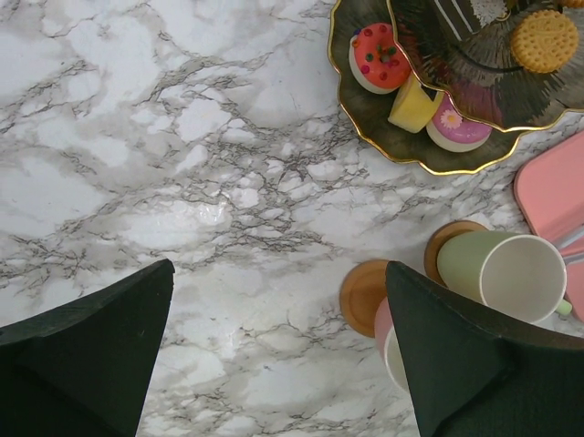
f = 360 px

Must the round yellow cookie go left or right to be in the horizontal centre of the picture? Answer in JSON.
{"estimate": "left"}
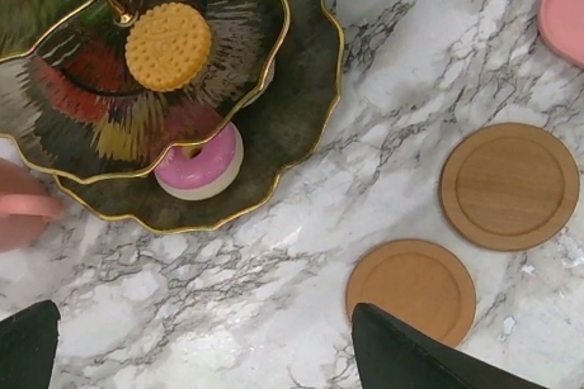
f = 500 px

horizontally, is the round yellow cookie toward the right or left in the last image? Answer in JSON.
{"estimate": "left"}
